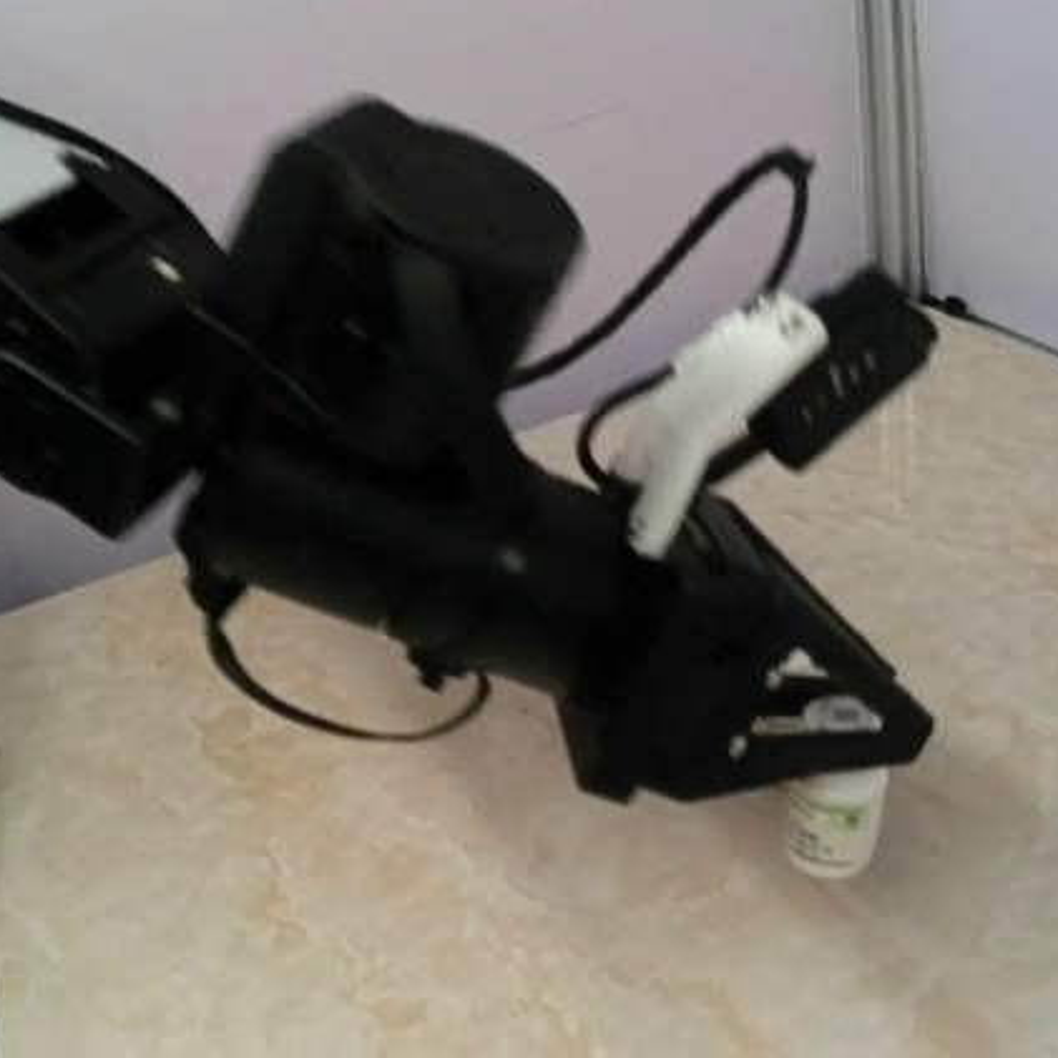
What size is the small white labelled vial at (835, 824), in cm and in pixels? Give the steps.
Physical size ≈ 2.8 cm
Endpoints: (787, 824), (880, 824)
Size in pixels = 880 - 787 = 93 px
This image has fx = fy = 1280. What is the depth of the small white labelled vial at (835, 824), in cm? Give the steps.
Depth = focal length · physical size / size in pixels = 1280 · 2.8 / 93 = 38.5 cm
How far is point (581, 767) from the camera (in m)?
0.32
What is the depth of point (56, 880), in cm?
50.7
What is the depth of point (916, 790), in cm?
48.4
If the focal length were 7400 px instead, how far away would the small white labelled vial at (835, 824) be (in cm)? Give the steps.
Depth = focal length · physical size / size in pixels = 7400 · 2.8 / 93 = 222.8 cm
